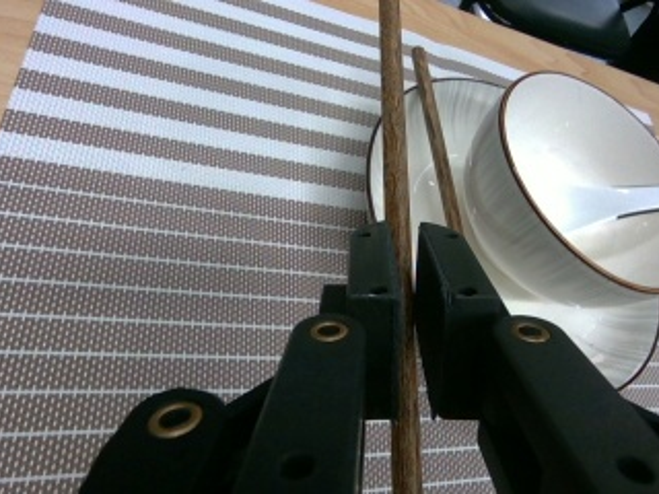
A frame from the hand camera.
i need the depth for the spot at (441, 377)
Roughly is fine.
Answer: ~8 cm
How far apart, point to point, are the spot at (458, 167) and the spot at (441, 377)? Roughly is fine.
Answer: ~19 cm
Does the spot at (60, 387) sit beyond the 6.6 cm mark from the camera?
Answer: yes
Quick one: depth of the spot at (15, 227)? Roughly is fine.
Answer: ~17 cm
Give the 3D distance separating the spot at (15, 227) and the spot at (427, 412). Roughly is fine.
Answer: ~18 cm
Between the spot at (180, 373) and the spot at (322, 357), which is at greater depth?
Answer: the spot at (180, 373)
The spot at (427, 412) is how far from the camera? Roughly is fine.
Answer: ~19 cm
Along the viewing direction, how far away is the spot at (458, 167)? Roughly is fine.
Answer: ~25 cm
